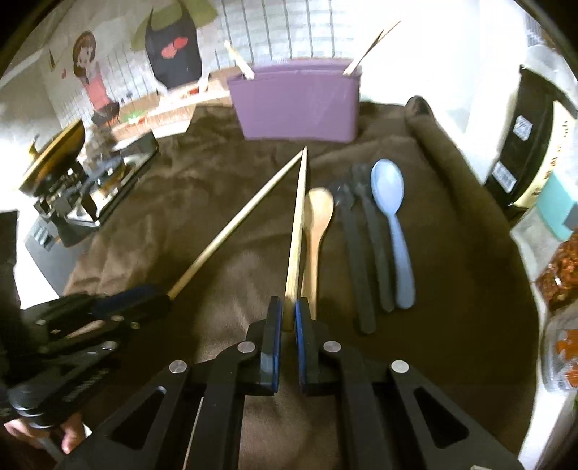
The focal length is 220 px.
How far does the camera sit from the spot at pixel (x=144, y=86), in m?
The depth is 0.393 meters.

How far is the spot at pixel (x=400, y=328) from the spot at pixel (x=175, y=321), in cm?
Best guess: 17.0 centimeters.

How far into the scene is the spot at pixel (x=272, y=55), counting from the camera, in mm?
I'd estimate 317 millimeters.

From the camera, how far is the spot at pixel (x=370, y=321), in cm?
Its depth is about 13.8 centimeters.

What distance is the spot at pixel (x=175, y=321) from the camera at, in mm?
About 155 millimeters from the camera.

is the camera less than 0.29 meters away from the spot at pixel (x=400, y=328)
yes

